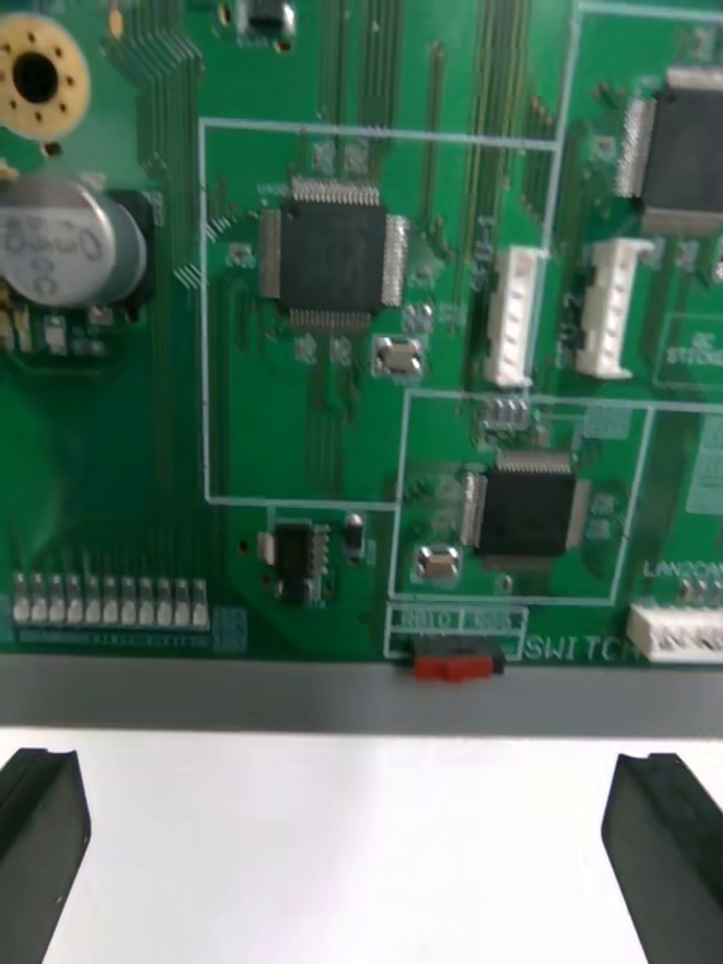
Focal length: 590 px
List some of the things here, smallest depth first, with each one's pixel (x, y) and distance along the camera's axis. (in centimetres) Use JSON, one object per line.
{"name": "silver cylindrical capacitor", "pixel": [64, 243], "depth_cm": 4.7}
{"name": "black microchip", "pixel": [268, 15], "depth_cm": 4.9}
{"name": "black microchip", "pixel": [684, 169], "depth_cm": 5.4}
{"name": "black microchip", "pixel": [332, 258], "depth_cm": 5.5}
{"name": "white pin connector", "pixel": [511, 306], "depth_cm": 5.6}
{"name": "white pin connector", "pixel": [607, 302], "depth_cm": 5.6}
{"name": "green circuit board", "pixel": [332, 330], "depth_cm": 5.8}
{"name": "red slide switch", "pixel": [446, 669], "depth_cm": 6.3}
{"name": "black microchip", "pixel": [292, 541], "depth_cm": 6.4}
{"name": "black microchip", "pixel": [526, 512], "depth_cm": 6.4}
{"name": "white pin connector", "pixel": [663, 634], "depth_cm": 6.7}

